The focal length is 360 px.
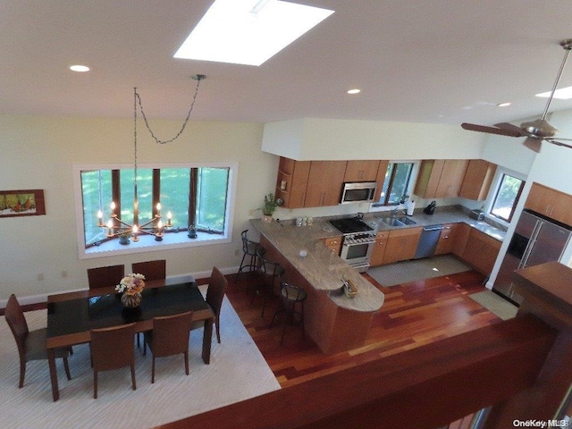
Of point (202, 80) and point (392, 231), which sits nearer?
point (202, 80)

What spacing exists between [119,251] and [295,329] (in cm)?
270

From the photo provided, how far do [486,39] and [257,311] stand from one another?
4.20 meters

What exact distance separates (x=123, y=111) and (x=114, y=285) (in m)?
2.03

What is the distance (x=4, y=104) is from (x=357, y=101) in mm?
3429

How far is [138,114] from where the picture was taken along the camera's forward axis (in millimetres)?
4434

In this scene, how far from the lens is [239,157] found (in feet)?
18.1

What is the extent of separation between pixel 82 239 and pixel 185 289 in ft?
5.78

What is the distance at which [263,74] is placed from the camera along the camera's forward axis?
8.71 ft

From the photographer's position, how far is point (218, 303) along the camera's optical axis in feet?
14.1

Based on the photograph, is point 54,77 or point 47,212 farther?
point 47,212

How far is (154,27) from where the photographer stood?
5.79ft

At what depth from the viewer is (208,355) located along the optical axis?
13.6 feet

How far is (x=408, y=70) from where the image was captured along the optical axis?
2.78m

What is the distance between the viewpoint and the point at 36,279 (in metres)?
4.83

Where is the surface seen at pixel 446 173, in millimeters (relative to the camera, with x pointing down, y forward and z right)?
(-783, 7020, 3089)

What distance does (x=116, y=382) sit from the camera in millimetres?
3871

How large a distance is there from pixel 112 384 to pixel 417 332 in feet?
12.7

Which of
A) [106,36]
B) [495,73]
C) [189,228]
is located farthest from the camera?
[189,228]

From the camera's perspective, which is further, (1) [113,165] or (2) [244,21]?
(1) [113,165]

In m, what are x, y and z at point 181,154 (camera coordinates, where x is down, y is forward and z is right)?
(-0.84, 5.11, -1.46)

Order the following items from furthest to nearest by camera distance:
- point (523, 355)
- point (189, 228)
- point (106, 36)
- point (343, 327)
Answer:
point (189, 228) → point (343, 327) → point (106, 36) → point (523, 355)

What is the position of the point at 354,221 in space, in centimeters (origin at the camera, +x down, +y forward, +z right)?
(12, 654, 123)
